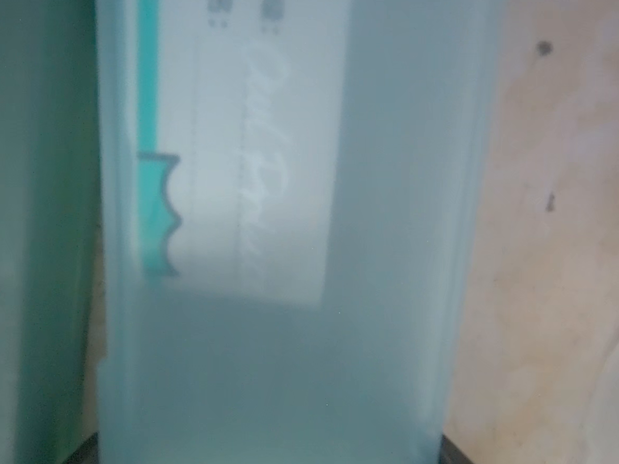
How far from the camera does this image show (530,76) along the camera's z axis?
0.089 m

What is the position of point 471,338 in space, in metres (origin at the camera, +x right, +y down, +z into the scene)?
(0.042, 0.027, 0.100)

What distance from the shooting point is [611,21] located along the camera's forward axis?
8.8cm

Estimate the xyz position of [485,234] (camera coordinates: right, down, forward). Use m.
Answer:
(0.044, 0.001, 0.095)

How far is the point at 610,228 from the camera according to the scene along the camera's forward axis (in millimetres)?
99

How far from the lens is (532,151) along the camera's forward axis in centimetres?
9.3

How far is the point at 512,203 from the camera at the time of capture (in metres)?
0.095

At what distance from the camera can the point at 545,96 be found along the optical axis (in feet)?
0.296

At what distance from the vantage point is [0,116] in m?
0.063

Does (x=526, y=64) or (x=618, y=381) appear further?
(x=618, y=381)

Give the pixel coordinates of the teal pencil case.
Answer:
[273,284]

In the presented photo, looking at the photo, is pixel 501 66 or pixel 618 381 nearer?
pixel 501 66

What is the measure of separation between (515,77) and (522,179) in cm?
2.3

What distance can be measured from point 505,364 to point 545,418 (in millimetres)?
21

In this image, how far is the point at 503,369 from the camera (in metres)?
0.104

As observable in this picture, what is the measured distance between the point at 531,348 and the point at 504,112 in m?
0.059

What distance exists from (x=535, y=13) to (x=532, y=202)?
40mm

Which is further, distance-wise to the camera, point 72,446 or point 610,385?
point 610,385
